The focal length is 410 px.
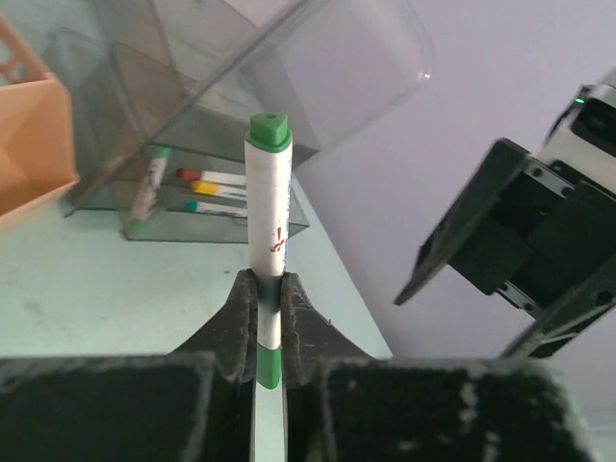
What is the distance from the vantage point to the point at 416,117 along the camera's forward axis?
2.611 feet

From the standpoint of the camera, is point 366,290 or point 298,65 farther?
point 366,290

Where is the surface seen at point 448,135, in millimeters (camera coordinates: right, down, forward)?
(256, -176, 778)

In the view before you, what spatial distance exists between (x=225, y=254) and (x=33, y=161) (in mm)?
245

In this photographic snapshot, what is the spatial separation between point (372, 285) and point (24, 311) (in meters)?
0.666

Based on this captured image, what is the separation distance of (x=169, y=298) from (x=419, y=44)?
36.8cm

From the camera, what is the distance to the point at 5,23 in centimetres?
27.4

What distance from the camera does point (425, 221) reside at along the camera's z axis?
2.638ft

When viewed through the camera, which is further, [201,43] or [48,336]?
[201,43]

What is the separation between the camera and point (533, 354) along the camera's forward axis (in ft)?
0.833

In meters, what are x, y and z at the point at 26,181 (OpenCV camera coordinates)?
(-0.233, -0.041, 0.324)

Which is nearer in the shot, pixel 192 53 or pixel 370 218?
pixel 192 53

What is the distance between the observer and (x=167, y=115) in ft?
0.951

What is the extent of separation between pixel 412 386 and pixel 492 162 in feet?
0.856

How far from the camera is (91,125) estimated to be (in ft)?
1.086

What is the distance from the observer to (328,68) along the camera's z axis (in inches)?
19.24

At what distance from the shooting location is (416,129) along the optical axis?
79.7 centimetres
